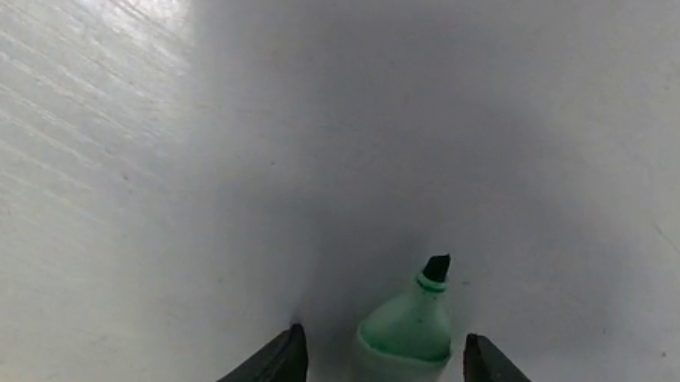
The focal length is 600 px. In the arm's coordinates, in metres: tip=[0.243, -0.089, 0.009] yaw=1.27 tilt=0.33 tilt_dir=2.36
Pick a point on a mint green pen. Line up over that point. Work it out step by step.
Mint green pen: at (400, 353)
Where the gripper would land: (386, 345)
Gap right in the picture: about 0.003 m
Gap up in the picture: about 0.001 m
Picture right, in the arm's axes = (cos(yaw), sin(yaw)) = (cos(1.27), sin(1.27)) = (0.296, 0.955)
Picture up, in the arm's axes = (-sin(yaw), cos(yaw)) = (-0.955, 0.296)
Move = gap right * picture right + gap up * picture up = 0.003 * (0.296, 0.955) + 0.001 * (-0.955, 0.296) = (0.000, 0.003) m
New position = tip + move = (0.243, -0.089) + (0.000, 0.003) = (0.243, -0.086) m
Length of the move = sqrt(0.000^2 + 0.003^2) = 0.003 m
Lined up before the move (within 0.02 m)? 0.003 < 0.02, so yes
